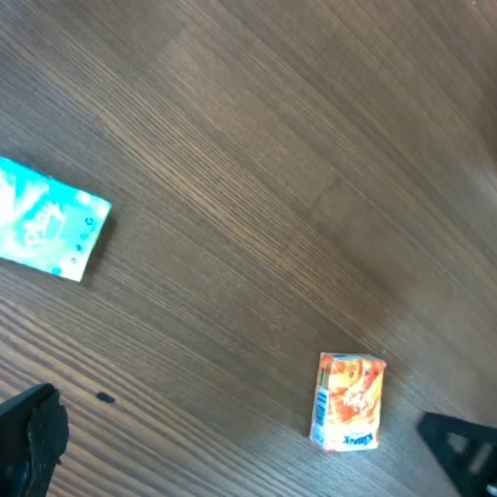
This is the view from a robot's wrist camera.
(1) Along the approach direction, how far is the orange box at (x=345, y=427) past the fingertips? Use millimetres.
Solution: The orange box at (x=345, y=427) is 185 mm ahead.
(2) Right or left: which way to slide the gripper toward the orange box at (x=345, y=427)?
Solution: I'm going with right.
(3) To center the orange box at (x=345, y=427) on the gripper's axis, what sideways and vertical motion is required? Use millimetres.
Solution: The in-plane displacement from the gripper axis to the orange box at (x=345, y=427) amounts to 45 mm to the right and 209 mm down.
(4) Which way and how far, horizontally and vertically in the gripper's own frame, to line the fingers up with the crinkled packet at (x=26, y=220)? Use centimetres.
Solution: It's 14.8 cm to the left and 2.3 cm down.
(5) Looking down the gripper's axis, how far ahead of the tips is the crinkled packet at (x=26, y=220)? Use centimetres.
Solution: Roughly 16.1 cm.
